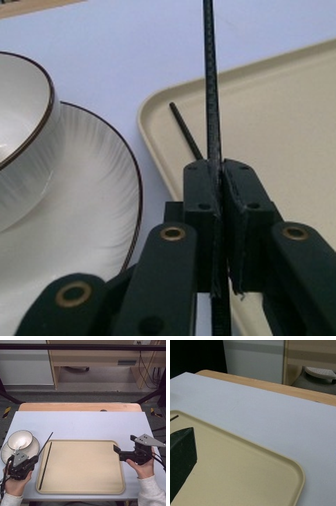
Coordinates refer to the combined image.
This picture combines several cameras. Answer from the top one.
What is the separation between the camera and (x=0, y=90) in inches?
7.46

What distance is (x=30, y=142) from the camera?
133mm

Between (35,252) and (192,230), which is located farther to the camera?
(35,252)

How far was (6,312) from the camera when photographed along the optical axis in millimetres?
155

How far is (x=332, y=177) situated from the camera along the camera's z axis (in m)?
0.195

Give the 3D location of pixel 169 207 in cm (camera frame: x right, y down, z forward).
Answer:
(0.1, 1.2, 8.9)

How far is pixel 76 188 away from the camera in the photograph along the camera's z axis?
0.644 feet

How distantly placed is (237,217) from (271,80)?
0.214 metres

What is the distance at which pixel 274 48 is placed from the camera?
292mm

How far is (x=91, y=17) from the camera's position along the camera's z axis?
0.349 m

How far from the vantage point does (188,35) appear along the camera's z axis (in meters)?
0.314

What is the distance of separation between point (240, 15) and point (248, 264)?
0.328 m

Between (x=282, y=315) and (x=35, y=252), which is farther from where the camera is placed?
(x=35, y=252)

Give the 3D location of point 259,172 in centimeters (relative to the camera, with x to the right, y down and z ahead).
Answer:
(6.2, 0.3, 20.1)

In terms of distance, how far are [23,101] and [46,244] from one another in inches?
3.43

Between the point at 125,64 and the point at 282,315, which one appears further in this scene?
the point at 125,64

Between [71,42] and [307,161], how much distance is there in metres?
0.258
